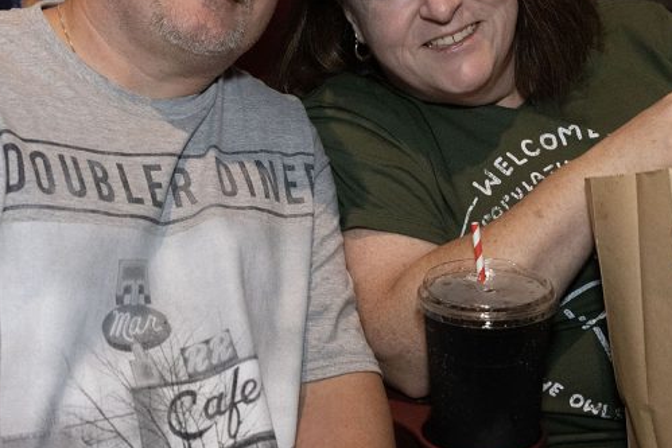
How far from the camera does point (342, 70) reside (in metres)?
1.80

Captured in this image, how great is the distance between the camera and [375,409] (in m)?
1.49

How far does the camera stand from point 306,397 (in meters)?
1.49

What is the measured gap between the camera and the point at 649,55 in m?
1.83

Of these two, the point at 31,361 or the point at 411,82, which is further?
the point at 411,82

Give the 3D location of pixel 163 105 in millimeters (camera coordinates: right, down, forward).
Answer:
(-198, -136, 1465)

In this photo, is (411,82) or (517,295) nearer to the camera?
(517,295)

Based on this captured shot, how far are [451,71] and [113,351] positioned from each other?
2.00 feet

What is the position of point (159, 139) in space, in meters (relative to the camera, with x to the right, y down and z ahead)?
(-0.20, -0.09, 1.42)

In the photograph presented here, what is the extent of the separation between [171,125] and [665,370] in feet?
1.97

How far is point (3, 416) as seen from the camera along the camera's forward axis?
1.24m

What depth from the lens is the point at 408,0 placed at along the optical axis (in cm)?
166

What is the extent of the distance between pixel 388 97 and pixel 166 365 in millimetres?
592

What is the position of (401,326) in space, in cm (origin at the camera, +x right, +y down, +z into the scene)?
(8, 12, 154)

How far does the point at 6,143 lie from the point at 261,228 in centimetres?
31

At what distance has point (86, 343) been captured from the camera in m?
1.29

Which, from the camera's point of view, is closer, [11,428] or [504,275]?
[11,428]

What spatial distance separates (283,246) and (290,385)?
160 millimetres

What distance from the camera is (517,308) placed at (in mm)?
1375

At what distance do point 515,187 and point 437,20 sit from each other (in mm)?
237

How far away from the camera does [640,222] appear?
1341 millimetres
